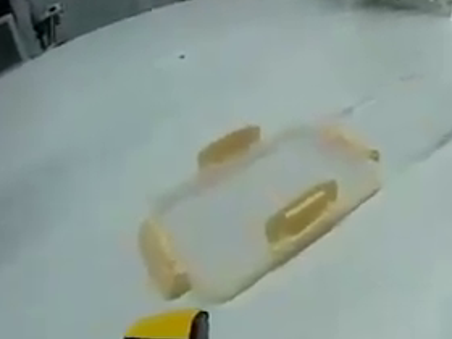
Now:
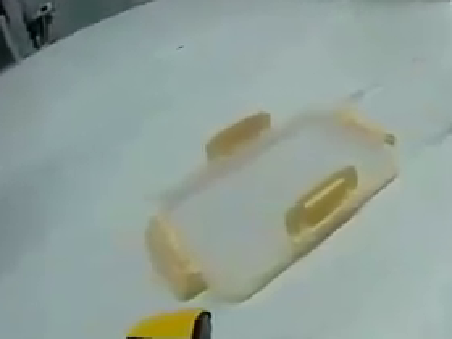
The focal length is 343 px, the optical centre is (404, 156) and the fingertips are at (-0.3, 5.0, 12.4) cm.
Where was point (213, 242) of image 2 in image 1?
[201, 247]
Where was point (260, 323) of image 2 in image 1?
[248, 326]
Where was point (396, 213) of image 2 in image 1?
[375, 226]
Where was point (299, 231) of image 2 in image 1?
[278, 240]
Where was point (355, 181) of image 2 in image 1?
[335, 194]
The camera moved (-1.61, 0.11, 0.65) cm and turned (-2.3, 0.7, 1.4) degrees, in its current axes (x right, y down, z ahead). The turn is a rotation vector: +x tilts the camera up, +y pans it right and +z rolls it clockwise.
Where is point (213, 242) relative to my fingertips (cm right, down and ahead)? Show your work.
Match in image 1: (201, 247)
Lens distortion: too large to triangulate
Estimated depth ≈ 19.7 cm
Right of the camera ≈ -12.6 cm
Down from the camera ≈ 5.7 cm
From the fingertips = (right, down, depth) - fingertips = (-12.6, 5.7, 19.7) - (-0.3, 5.0, 12.4) = (-12.3, 0.7, 7.3) cm
Is that point where the fingertips would close? no
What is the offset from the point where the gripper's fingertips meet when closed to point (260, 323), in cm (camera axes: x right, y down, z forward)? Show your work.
Match in image 1: (248, 326)
Lens distortion: too large to triangulate
Estimated depth ≈ 16.1 cm
Right of the camera ≈ -7.9 cm
Down from the camera ≈ 9.2 cm
From the fingertips = (right, down, depth) - fingertips = (-7.9, 9.2, 16.1) - (-0.3, 5.0, 12.4) = (-7.6, 4.2, 3.7) cm
Is that point where the fingertips would close? no
